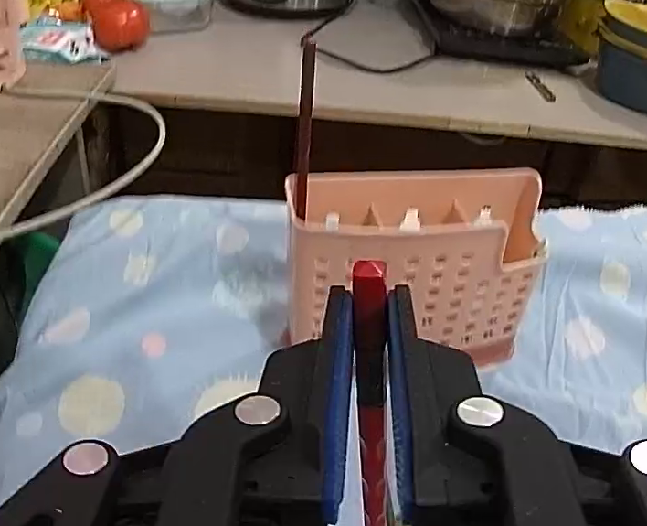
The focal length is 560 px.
Is the point at (459, 484) at less than 16 centimetres from the camera?
Answer: yes
Okay, the pink perforated utensil holder at (415, 262) versus the counter at (369, 84): which one's closer to the camera?
Answer: pink perforated utensil holder
In this photo, does the point at (577, 2) lie less than 40 centimetres from the point the shot was taken from?
Answer: no
